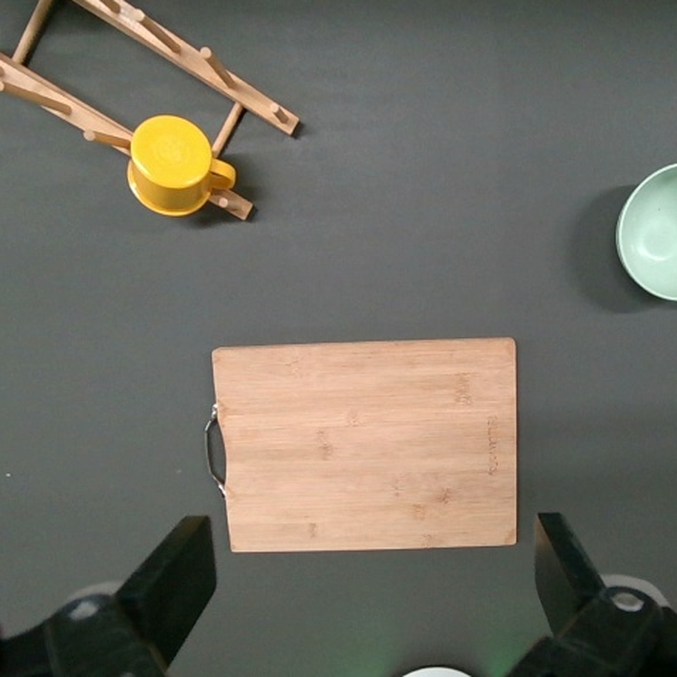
If only a small saucer is free to put one down on, which would fit on it more easily, the wooden cutting board at (364, 445) or the yellow cup? Answer: The yellow cup.
For someone behind the camera facing the same way, is the yellow cup on their right-hand side? Answer: No.
Which would take less wrapping paper to cover completely, the wooden cutting board at (364, 445) or the yellow cup? Answer: The yellow cup.
